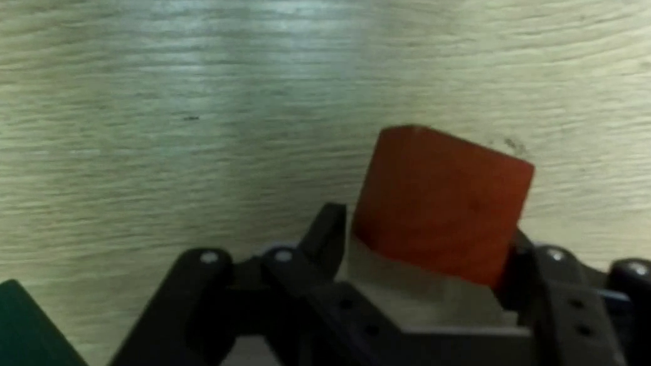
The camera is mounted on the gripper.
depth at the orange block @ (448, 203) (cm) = 14
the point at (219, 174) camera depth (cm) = 17
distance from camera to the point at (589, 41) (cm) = 18
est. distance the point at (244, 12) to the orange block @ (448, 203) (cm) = 10
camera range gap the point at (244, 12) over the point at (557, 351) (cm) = 8
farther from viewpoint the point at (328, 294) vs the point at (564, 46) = point at (564, 46)
